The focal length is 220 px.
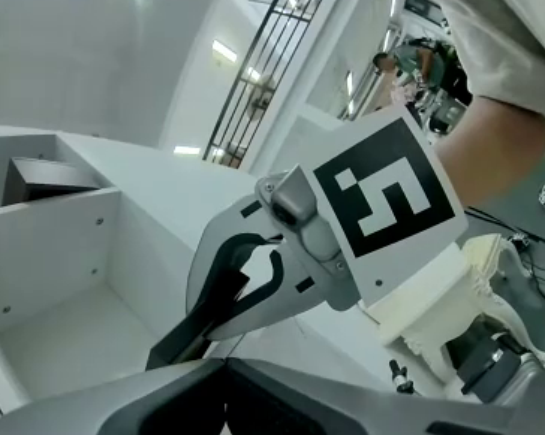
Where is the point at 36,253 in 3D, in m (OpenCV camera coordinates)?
(-0.368, 0.045, 0.236)

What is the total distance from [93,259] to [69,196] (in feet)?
0.55

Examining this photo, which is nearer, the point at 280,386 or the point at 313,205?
the point at 280,386

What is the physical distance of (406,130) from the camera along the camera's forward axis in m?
0.11

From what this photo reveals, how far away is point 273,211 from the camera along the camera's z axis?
156 millimetres

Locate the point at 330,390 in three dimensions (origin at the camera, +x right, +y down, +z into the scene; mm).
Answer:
(23, 60, 67)

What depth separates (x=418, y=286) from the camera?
0.93m

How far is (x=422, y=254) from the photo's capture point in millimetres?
108

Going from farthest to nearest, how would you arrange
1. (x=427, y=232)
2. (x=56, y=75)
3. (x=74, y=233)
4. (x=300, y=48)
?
(x=300, y=48), (x=56, y=75), (x=74, y=233), (x=427, y=232)

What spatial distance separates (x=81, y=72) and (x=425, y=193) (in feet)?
12.62

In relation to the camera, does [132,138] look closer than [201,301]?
No

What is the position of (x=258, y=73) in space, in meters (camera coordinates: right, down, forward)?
(-0.179, -2.769, 4.092)

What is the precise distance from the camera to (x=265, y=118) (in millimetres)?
3973

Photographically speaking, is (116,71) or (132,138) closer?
(116,71)

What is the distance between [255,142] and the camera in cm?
406.6

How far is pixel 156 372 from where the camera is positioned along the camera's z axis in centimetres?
6.8

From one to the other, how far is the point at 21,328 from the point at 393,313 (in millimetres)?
1286

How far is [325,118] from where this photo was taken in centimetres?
372.3

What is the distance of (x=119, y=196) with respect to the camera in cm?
35.6

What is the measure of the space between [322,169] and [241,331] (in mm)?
127

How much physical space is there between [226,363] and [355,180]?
0.11m

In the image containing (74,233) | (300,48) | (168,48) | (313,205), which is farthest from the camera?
(300,48)
